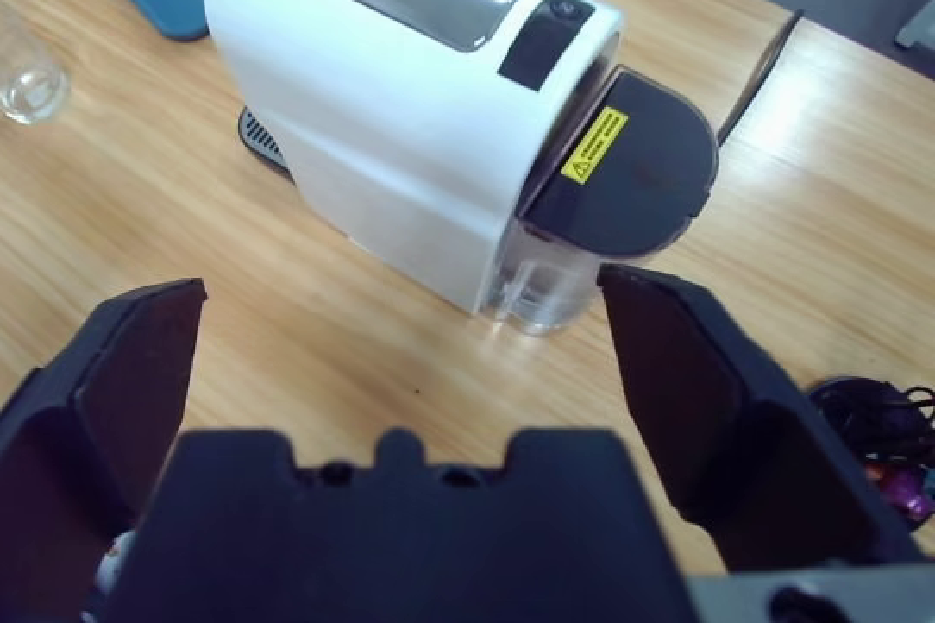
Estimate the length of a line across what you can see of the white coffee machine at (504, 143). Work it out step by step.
True size ≈ 26.1 cm
Edge pixels: (207, 20), (687, 219)
Size in the image = √((687 − 207)² + (219 − 20)²) = 520 px
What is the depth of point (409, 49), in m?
0.221
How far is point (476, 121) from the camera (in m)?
0.220
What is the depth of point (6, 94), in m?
0.483
